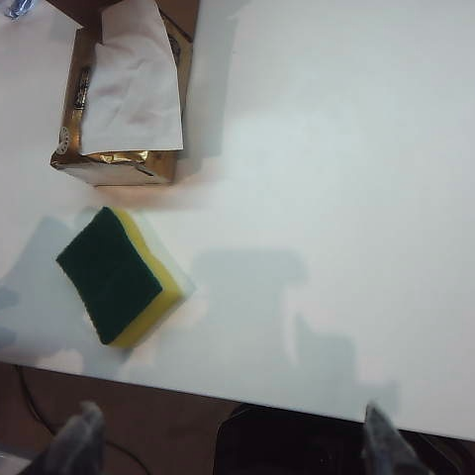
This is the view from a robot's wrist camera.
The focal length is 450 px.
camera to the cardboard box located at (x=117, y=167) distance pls Around 38.1 cm
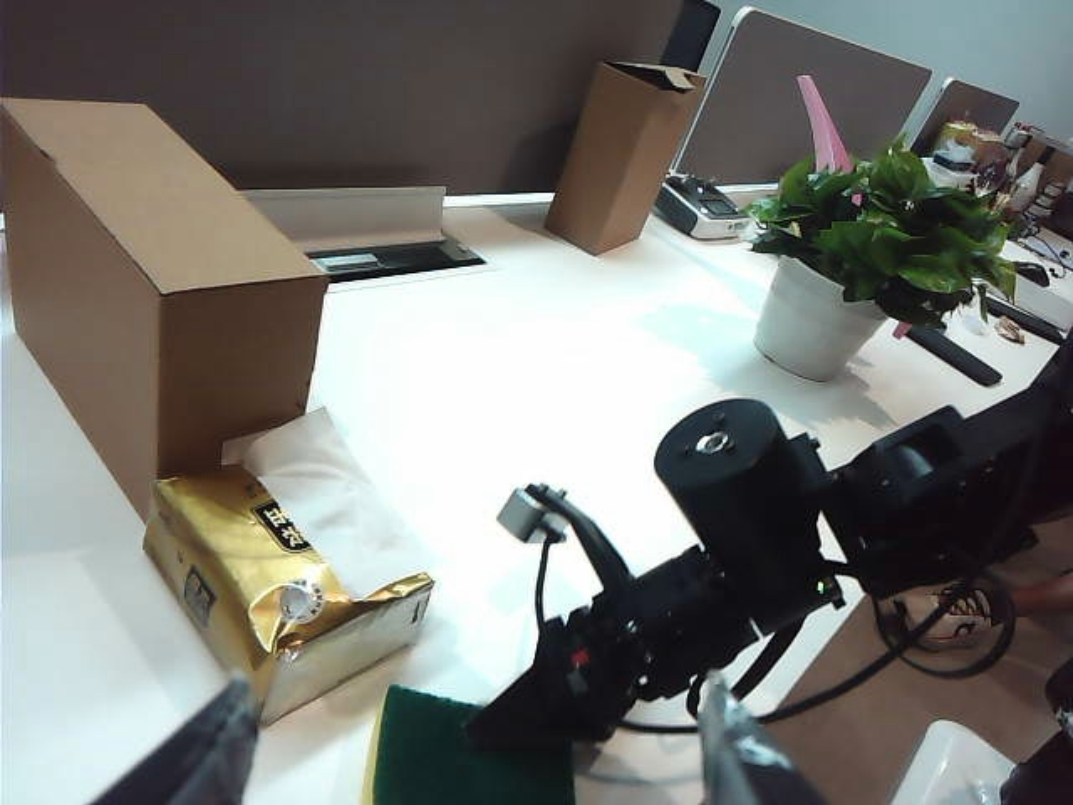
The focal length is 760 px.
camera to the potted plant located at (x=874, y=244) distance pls Around 82.8 cm
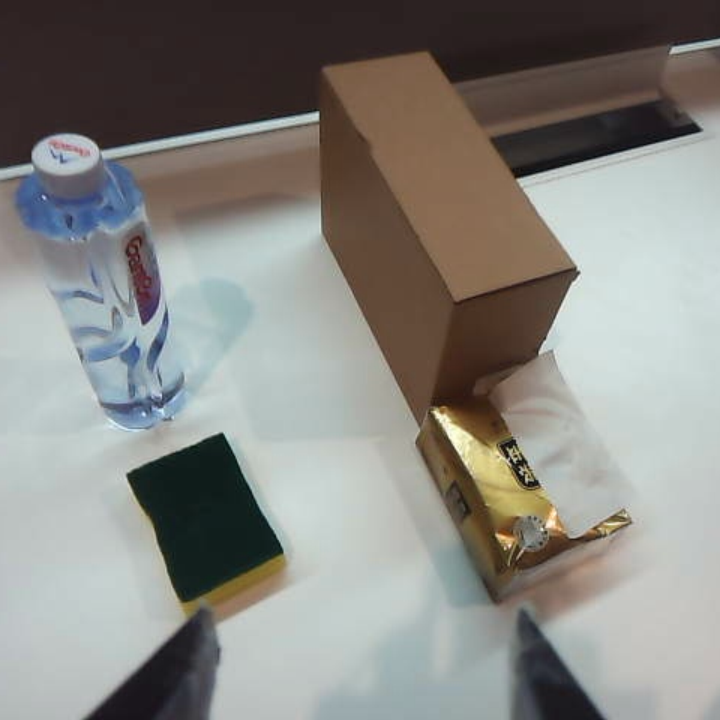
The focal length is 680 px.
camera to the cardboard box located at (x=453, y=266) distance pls Around 42.0 cm
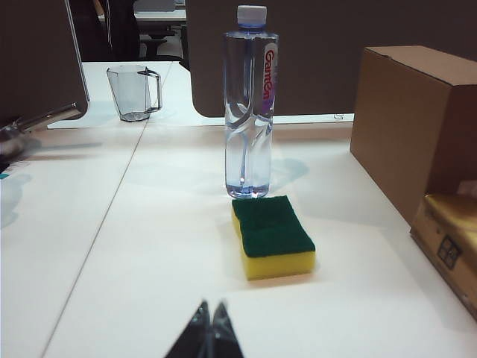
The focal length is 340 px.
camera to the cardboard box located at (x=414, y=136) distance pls Around 38.5 cm
